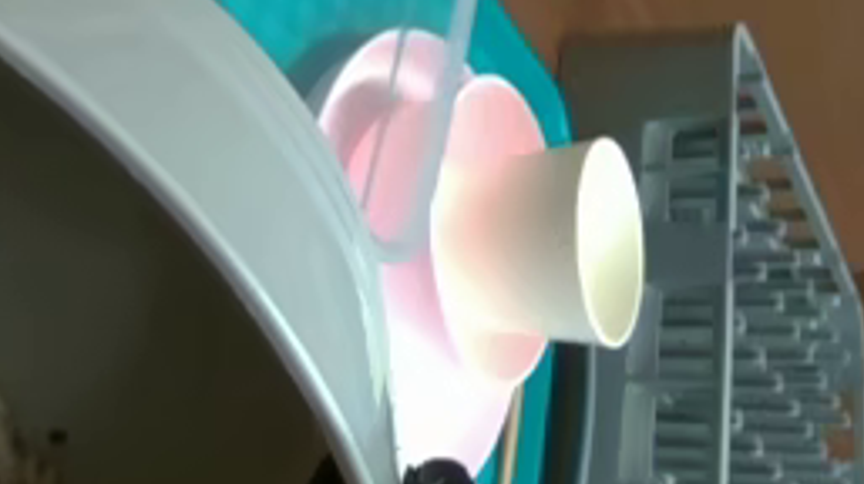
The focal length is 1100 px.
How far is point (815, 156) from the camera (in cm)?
95.3
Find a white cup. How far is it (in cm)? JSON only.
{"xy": [536, 233], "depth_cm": 38.4}
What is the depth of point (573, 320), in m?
0.39
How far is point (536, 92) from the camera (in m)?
0.58
